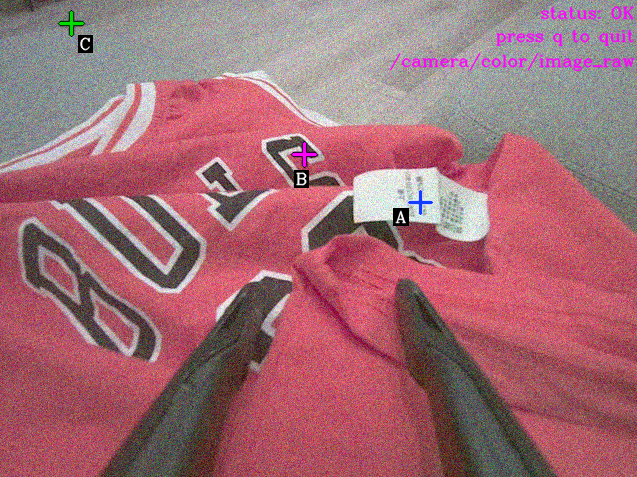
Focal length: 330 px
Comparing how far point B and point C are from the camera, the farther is point C.
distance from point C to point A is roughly 167 centimetres
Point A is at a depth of 13 centimetres.
